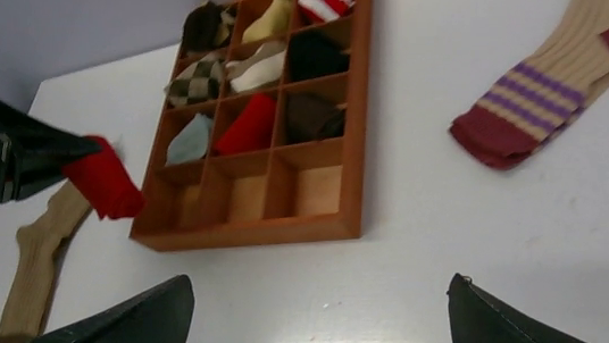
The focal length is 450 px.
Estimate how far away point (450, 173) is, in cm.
43.9
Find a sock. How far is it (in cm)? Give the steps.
Pixel: (99, 174)
Endpoints: (85, 157), (134, 216)
Apparent span = √((134 − 85)² + (216 − 157)²) = 77 px
Physical span ≈ 7.0 cm
Distance from the camera = focal length × physical span / apparent span = 450 × 7.0 / 77 = 40.9 cm
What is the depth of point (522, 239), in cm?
39.0
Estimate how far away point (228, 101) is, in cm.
53.3
